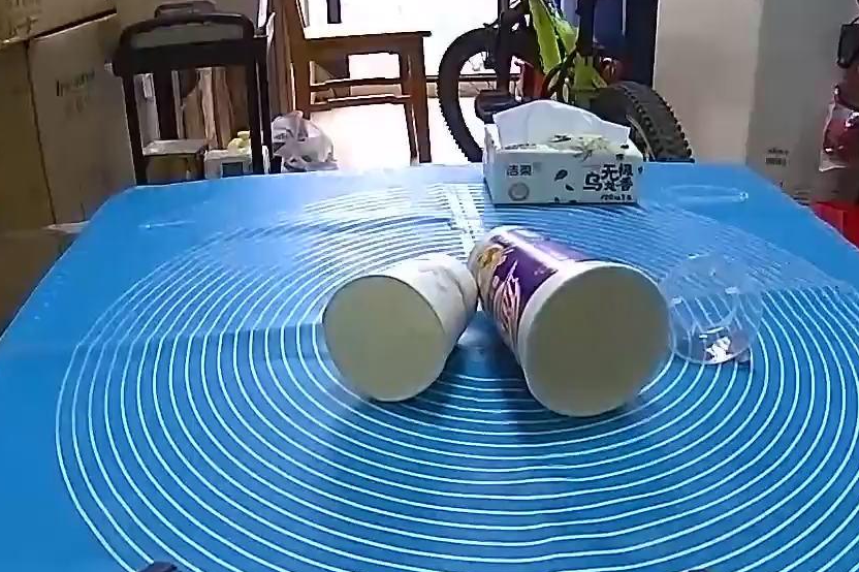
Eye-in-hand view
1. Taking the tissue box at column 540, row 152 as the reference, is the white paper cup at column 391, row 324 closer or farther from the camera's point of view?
Closer
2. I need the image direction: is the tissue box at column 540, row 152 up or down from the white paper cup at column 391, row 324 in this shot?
Up
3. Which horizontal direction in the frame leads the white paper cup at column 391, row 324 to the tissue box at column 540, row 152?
Right
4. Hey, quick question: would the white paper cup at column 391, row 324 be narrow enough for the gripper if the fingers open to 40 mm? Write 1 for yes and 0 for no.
0
